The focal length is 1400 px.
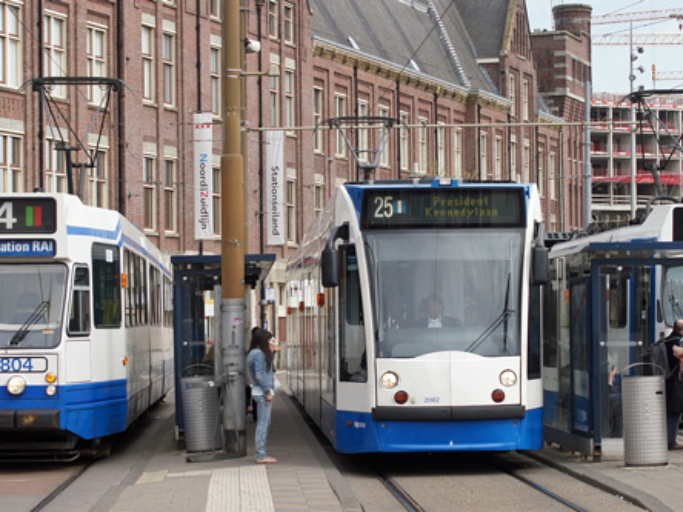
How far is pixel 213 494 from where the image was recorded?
1310 cm

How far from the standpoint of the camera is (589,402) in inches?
597

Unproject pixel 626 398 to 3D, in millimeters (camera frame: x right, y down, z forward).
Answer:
(2933, 1470, 14375)

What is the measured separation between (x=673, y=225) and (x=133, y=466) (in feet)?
27.9

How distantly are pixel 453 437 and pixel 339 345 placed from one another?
1.63 m

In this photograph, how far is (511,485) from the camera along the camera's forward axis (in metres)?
13.7

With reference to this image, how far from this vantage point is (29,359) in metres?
16.0

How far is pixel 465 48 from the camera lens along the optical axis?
245ft

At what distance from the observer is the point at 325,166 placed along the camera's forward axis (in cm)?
5682

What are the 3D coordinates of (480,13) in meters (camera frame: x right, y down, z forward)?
(7.64, -13.35, 76.83)

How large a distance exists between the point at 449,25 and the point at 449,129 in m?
9.42

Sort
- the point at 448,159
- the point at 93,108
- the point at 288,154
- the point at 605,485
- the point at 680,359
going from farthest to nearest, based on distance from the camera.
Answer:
the point at 448,159, the point at 288,154, the point at 93,108, the point at 680,359, the point at 605,485

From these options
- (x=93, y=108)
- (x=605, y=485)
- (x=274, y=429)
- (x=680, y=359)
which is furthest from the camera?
(x=93, y=108)

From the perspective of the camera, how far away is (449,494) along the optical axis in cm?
1321

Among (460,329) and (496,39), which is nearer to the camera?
(460,329)

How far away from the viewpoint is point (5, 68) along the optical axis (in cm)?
3940

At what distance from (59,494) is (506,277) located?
5151mm

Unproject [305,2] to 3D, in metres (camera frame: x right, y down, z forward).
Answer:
(-1.41, -9.89, 54.57)

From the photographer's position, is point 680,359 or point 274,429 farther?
point 274,429

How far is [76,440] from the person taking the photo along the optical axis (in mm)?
16721

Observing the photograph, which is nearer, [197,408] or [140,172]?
[197,408]

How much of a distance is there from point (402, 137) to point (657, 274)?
1717 inches

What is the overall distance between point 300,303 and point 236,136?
7.83 m
